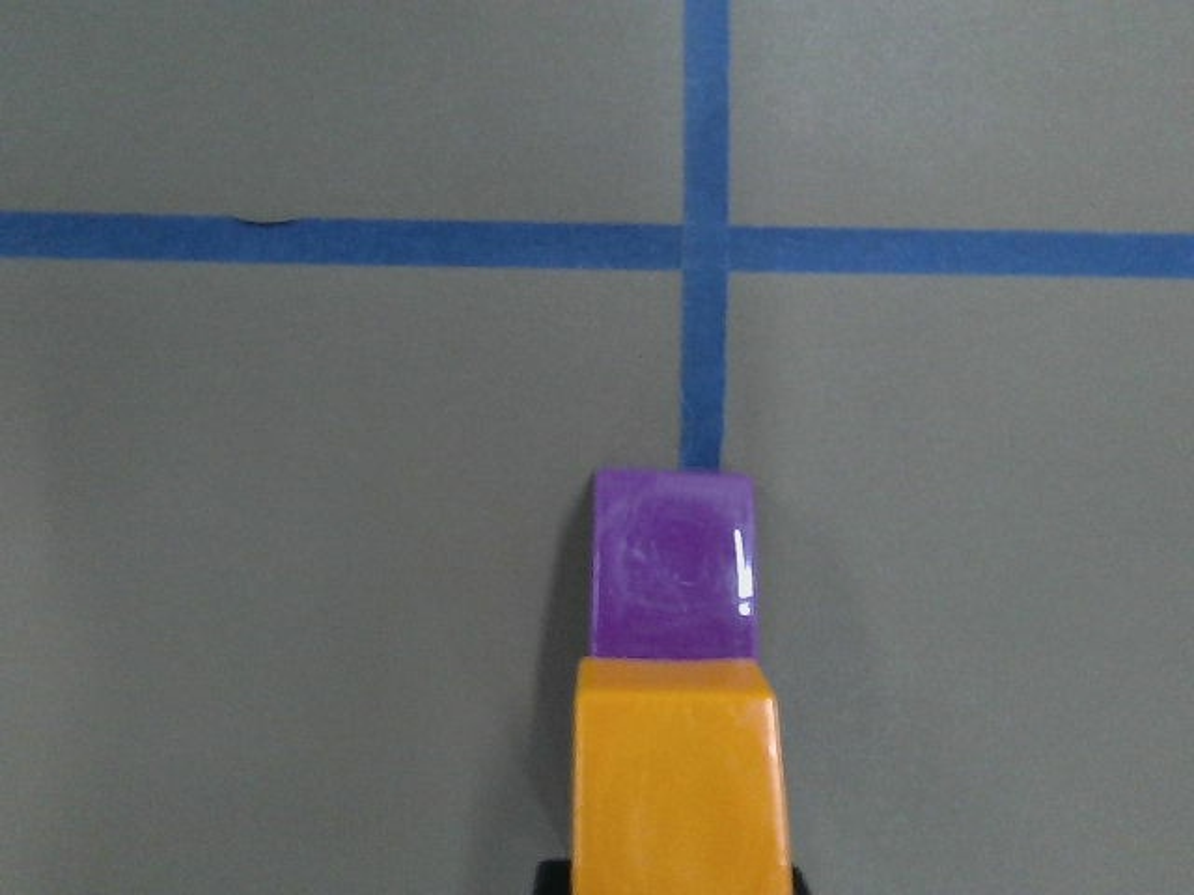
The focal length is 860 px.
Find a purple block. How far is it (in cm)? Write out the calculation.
Position in the image: (674, 532)
Edge pixels: (594, 564), (752, 564)
Apparent size = 752 - 594 = 158 px
True size ≈ 3.1 cm
Distance from the camera = focal length · true size / apparent size = 860 · 3.1 / 158 = 16.9 cm
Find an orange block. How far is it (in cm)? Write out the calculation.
Position in the image: (678, 787)
Edge pixels: (575, 776), (782, 776)
Apparent size = 782 - 575 = 207 px
True size ≈ 3.2 cm
Distance from the camera = focal length · true size / apparent size = 860 · 3.2 / 207 = 13.3 cm
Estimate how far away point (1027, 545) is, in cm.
19.3
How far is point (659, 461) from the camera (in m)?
0.191
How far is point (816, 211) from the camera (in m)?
0.190
